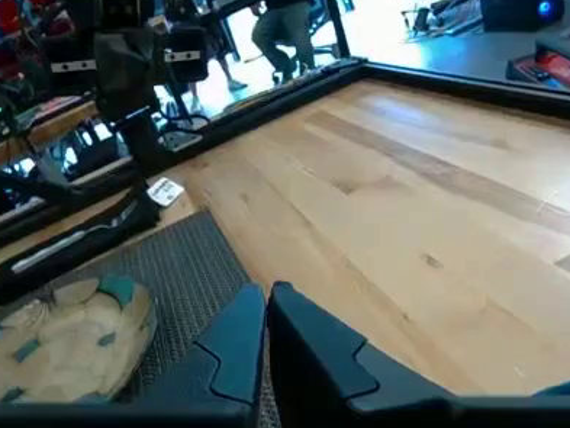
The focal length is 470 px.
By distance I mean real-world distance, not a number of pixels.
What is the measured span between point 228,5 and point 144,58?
10.979 feet

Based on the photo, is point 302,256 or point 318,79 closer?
point 302,256

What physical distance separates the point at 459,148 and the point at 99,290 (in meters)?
0.372

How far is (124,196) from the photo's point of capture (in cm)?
68.2

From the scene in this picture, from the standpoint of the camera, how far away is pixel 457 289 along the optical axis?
1.040 feet

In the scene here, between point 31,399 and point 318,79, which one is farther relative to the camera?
point 318,79

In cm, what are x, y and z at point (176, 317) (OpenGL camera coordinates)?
(-9.0, -8.5, -38.1)

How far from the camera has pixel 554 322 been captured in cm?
27.3

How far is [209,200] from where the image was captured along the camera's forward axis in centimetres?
56.5

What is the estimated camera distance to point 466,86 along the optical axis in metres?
0.581

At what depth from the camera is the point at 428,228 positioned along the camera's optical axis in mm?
384

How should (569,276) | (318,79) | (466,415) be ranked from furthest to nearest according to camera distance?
(318,79) > (569,276) > (466,415)

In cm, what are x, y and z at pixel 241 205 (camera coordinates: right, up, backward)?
(-5.0, 0.9, -52.7)

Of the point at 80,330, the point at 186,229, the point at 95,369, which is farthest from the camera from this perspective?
the point at 186,229

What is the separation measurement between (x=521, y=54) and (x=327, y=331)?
11.676 ft

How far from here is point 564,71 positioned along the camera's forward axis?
161.9 centimetres

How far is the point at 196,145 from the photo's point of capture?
737mm

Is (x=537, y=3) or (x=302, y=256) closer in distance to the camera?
(x=302, y=256)

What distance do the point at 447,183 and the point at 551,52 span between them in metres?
1.606

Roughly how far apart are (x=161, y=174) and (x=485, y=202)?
0.475 meters

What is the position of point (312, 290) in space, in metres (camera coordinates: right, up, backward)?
(0.020, -0.058, -0.360)

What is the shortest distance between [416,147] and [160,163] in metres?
0.400

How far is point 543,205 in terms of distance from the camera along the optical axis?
1.202 feet
